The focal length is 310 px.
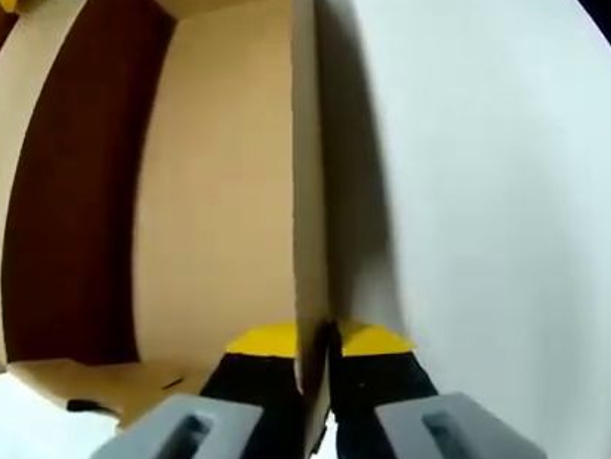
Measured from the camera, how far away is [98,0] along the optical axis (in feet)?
0.51

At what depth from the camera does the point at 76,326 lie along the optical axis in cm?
15.4

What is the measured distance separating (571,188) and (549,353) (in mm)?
97

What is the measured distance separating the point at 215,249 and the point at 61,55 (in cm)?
17.4

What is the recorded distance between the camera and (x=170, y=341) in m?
0.18

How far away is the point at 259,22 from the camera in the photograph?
0.20 m

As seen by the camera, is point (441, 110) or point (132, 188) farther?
point (132, 188)

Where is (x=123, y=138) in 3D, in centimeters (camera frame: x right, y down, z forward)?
(-14.1, -6.5, 20.4)

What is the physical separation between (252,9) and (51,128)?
0.18 meters

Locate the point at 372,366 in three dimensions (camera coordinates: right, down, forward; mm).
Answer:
(18, 39, 81)

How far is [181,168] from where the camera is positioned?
196 mm

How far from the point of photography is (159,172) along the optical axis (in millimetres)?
200

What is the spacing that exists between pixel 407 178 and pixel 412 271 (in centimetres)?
5.1

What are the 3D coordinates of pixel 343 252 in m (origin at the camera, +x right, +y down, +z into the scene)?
(0.020, 0.012, 0.165)

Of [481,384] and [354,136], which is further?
[354,136]

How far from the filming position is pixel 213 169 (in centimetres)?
18.9

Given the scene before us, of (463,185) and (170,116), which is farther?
(170,116)

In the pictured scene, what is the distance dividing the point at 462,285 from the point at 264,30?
22.1 centimetres

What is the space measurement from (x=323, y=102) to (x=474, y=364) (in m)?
0.18

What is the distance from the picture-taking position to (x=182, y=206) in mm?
190

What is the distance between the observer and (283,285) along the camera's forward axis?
0.17 m
